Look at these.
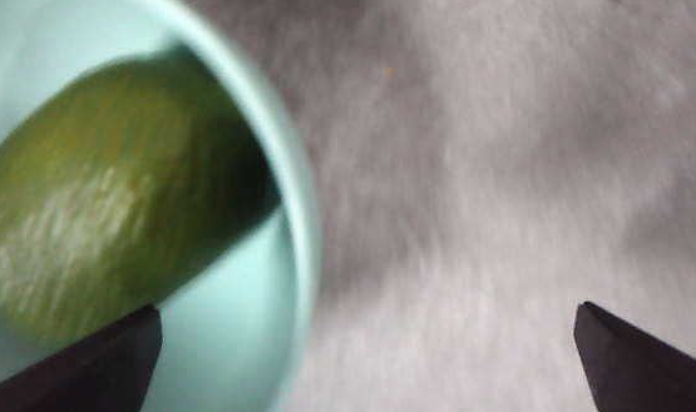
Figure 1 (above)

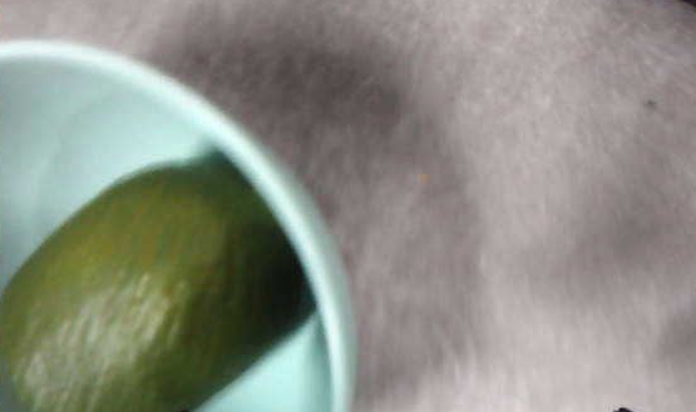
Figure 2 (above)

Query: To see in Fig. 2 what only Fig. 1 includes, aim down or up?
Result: Down.
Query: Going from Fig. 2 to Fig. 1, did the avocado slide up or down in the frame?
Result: Up.
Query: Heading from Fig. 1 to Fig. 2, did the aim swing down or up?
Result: Up.
